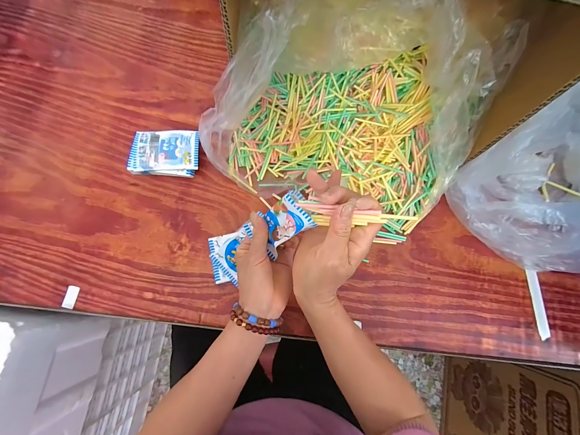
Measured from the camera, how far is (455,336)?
0.39 m

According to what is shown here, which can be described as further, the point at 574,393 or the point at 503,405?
the point at 503,405

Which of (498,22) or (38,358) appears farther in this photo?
(38,358)

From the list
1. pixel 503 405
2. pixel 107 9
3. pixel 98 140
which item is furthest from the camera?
pixel 503 405

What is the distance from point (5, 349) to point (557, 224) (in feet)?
2.59

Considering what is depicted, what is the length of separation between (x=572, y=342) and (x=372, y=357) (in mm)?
357

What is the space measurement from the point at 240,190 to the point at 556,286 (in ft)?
1.76

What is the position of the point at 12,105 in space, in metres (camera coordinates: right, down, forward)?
(-0.496, -0.199, 0.455)

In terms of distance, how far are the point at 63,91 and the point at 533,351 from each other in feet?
2.93

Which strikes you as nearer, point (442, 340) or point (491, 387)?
point (442, 340)

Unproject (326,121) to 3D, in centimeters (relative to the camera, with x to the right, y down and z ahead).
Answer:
(6.1, -16.2, 42.9)

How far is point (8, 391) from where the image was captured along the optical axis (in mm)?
358

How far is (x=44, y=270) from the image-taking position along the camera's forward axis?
39.3 centimetres

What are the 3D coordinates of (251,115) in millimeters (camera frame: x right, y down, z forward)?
(-66, -176, 439)

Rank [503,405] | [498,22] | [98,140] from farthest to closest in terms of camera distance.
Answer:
[503,405]
[98,140]
[498,22]

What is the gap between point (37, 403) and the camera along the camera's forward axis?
407 millimetres

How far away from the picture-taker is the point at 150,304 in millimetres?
390

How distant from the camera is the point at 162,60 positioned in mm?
489

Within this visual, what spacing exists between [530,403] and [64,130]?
1163 mm

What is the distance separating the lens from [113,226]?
41.6 centimetres

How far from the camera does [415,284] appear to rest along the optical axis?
0.41m

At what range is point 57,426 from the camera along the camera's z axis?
0.45 metres

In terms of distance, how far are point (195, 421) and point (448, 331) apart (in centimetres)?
36.7
